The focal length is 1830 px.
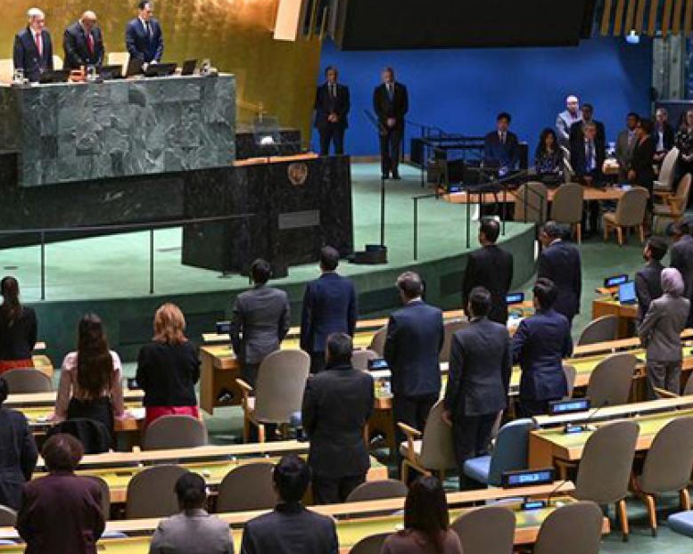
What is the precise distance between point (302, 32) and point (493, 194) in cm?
338

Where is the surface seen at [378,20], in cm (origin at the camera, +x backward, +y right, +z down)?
(-2217, 39, -311)

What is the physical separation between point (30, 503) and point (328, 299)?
5.23 meters

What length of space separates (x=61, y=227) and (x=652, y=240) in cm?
672

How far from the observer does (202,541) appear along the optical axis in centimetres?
751

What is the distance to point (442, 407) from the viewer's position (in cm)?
1121

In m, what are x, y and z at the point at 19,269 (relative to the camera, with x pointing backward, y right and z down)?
(-17.26, -3.10, -0.07)

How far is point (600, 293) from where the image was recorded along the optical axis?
1664 centimetres

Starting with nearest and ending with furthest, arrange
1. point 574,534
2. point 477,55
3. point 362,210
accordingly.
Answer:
point 574,534, point 362,210, point 477,55

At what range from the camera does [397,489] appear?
30.7 ft

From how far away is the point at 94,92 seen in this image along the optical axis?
695 inches

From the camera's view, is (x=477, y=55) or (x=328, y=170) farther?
(x=477, y=55)

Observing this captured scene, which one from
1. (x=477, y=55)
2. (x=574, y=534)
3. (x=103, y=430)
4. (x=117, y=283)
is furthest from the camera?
(x=477, y=55)

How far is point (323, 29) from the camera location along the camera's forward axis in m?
22.6

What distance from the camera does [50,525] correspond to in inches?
310

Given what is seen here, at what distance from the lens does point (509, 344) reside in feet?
37.3

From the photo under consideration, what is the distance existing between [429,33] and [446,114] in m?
5.00

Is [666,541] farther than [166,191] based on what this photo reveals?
No

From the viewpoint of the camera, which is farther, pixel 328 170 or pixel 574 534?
pixel 328 170

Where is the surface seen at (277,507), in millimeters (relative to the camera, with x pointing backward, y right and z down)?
(-7280, -274, 920)

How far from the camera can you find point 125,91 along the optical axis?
17916 mm

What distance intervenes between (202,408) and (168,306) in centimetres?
290

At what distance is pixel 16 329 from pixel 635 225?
11.2 meters
